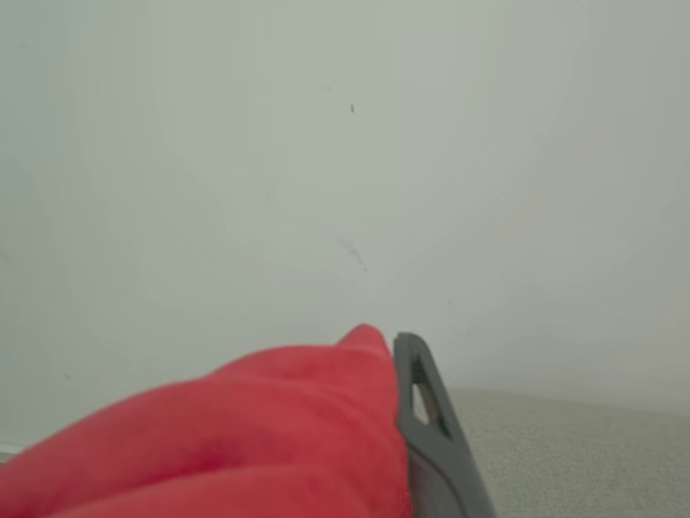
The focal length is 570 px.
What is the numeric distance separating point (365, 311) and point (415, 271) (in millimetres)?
81

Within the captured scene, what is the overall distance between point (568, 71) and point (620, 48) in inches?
2.18

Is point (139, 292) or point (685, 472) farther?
point (139, 292)

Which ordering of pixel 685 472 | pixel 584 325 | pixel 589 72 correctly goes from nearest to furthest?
1. pixel 685 472
2. pixel 589 72
3. pixel 584 325

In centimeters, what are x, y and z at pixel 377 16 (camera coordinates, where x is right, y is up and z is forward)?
(3.4, 24.9, 59.4)

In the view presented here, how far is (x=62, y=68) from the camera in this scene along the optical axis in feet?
2.13

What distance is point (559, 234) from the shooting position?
637 mm

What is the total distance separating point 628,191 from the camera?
0.61 metres

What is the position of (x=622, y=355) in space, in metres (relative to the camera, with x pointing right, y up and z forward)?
(0.353, -0.121, 0.670)

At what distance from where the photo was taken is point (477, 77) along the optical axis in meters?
0.60

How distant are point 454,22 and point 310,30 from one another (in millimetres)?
149

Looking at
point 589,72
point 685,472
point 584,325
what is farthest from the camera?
point 584,325

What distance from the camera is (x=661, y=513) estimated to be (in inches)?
15.26

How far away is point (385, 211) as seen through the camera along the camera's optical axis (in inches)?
25.80

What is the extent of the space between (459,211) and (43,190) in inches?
19.40

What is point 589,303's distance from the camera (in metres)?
0.66

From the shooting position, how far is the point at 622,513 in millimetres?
386

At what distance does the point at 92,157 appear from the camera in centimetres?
67.7

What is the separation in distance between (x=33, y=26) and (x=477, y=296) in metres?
0.57

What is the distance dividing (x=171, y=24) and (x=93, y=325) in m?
0.38

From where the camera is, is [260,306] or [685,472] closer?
[685,472]

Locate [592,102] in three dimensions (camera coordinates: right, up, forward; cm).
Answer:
(26.6, 16.9, 59.0)

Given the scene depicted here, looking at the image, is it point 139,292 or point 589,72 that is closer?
point 589,72
